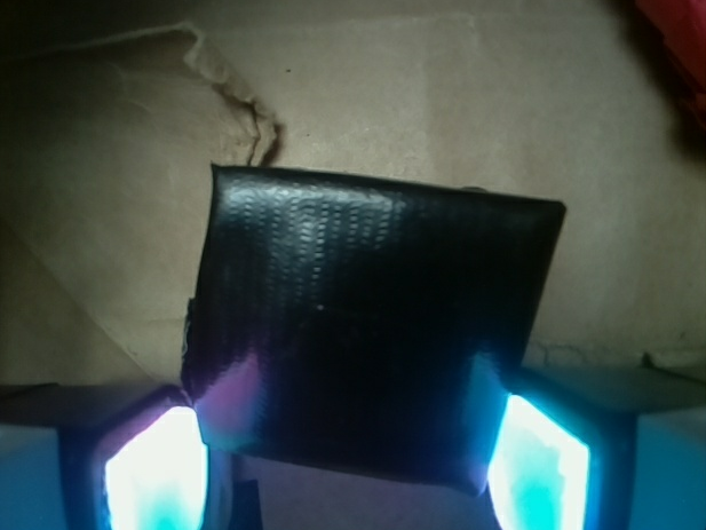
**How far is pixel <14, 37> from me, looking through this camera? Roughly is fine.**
8 centimetres

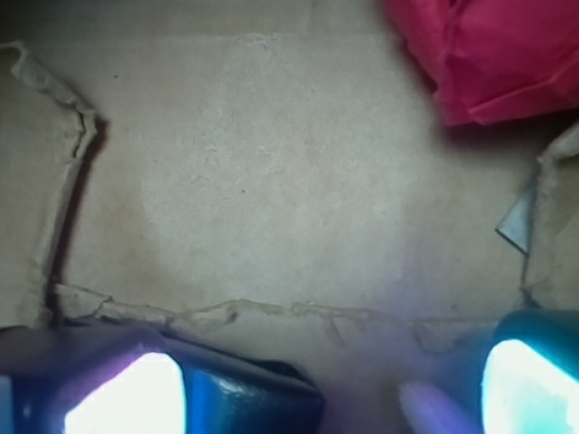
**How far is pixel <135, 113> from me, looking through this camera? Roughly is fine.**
10 centimetres

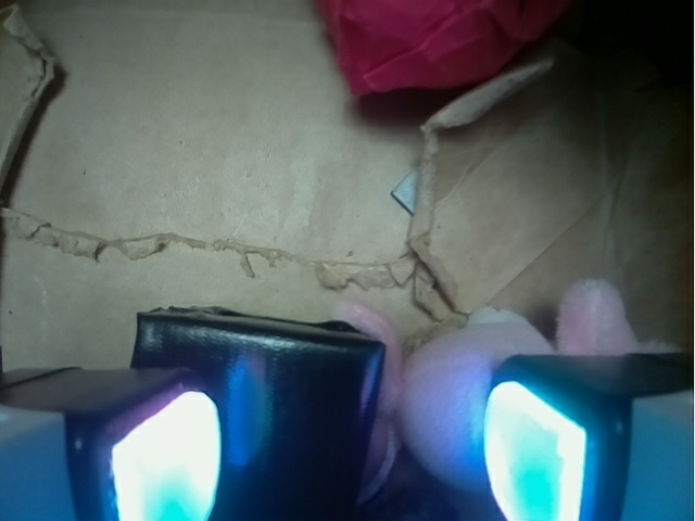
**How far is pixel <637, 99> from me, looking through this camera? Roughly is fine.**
9 centimetres

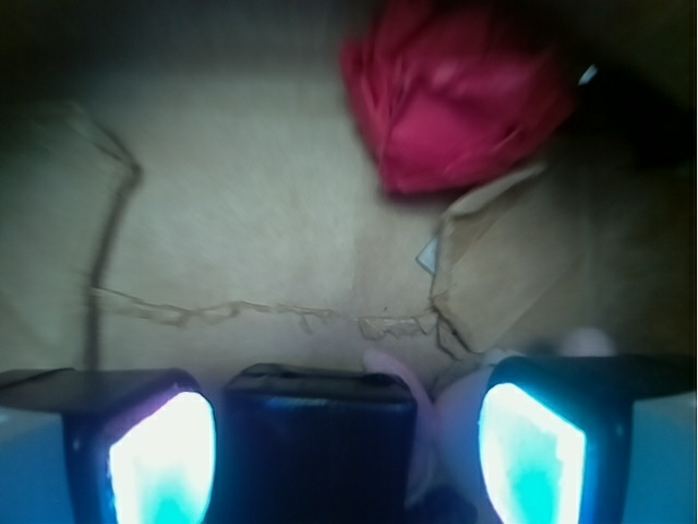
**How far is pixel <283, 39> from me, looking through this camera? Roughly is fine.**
11 centimetres

